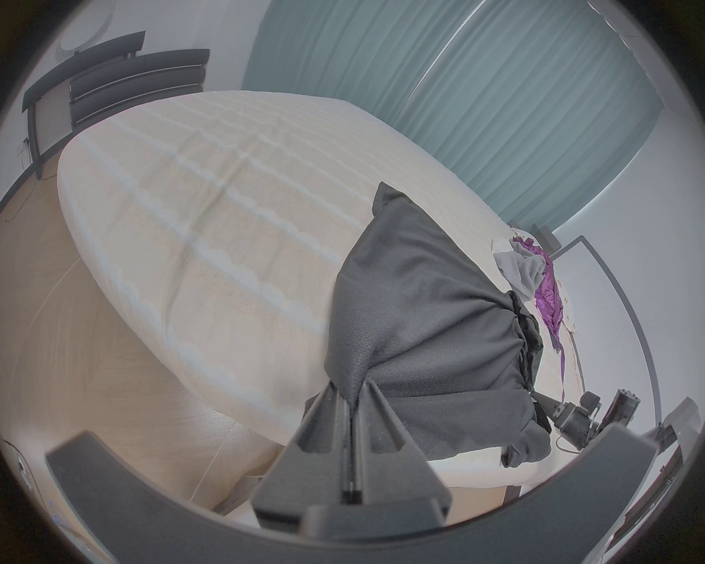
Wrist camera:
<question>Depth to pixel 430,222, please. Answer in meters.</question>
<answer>~0.349 meters</answer>
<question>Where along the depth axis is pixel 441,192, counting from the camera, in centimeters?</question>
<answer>~56.7 centimeters</answer>
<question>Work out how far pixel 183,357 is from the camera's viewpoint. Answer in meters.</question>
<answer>~0.106 meters</answer>
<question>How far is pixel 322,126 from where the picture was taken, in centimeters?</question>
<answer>~42.7 centimeters</answer>
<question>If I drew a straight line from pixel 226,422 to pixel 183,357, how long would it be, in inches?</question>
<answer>~16.3 inches</answer>
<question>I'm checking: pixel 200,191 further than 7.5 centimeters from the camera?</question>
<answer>yes</answer>
